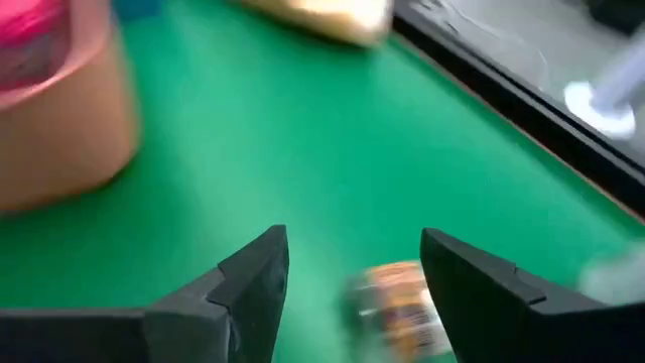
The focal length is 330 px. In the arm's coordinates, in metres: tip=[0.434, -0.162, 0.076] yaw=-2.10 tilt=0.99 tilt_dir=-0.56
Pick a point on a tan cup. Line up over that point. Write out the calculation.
Tan cup: pixel (68, 119)
Spot straight below the gripper: (340, 301)
Gap right in the picture ≈ -0.125 m
Gap up in the picture ≈ 0.055 m
Picture right, in the arm's axes = (cos(yaw), sin(yaw)) = (cos(-2.10), sin(-2.10)) = (-0.505, -0.863)
Picture up, in the arm's axes = (-sin(yaw), cos(yaw)) = (0.863, -0.505)
Move = gap right × picture right + gap up × picture up = -0.125 × (-0.505, -0.863) + 0.055 × (0.863, -0.505) = (0.111, 0.080) m
Target = tip + move = (0.434, -0.162) + (0.111, 0.080) = (0.545, -0.082) m
Length of the move = √(0.111² + 0.080²) = 0.137 m
Lined up before the move (within 0.02 m)? 0.137 ≥ 0.02, so no
